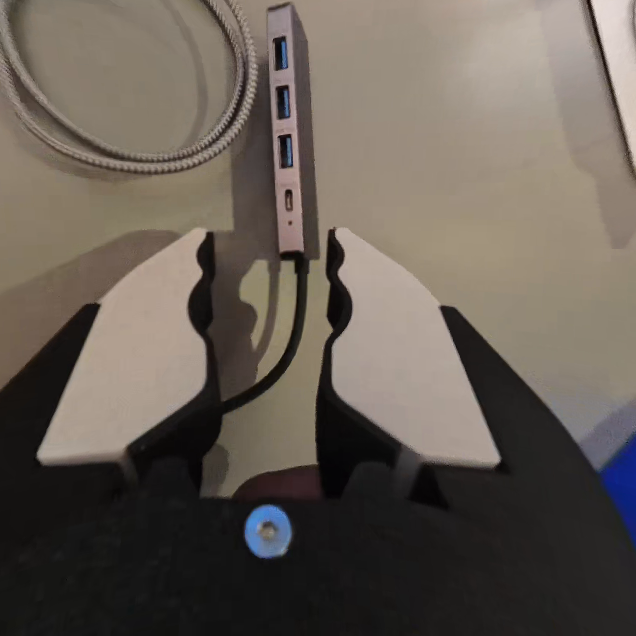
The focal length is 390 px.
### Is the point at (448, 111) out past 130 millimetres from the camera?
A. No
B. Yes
B

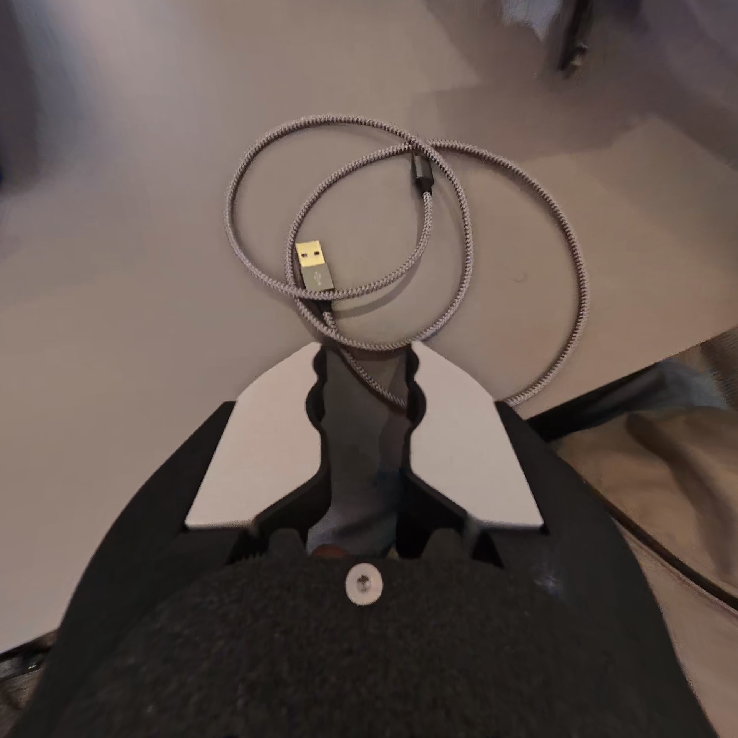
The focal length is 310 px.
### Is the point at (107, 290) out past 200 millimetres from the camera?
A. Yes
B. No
B

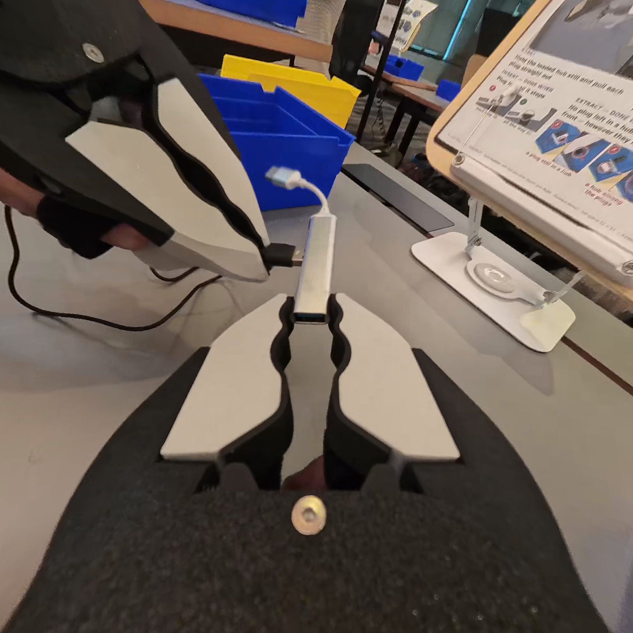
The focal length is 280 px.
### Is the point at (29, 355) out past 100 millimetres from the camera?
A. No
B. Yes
B

